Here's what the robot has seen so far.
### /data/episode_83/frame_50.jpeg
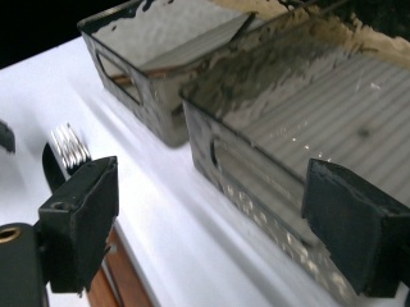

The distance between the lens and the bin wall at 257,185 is seventeen centimetres.
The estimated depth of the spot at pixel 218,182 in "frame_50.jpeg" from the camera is twenty-one centimetres.
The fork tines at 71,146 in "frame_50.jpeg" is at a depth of twenty-six centimetres.
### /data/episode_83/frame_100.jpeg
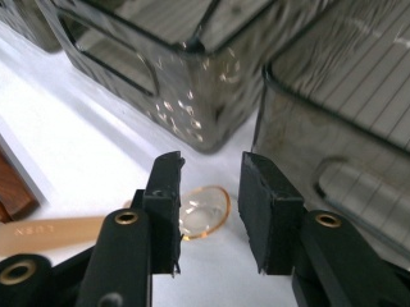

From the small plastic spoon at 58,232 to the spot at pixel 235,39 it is thirteen centimetres.
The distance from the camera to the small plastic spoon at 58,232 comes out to fourteen centimetres.
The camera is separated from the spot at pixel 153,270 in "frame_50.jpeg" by eighteen centimetres.
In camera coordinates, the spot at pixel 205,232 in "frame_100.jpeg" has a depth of fifteen centimetres.
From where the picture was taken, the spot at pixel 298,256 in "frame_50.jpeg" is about seventeen centimetres away.
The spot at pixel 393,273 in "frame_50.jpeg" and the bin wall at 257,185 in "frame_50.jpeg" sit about ten centimetres from each other.
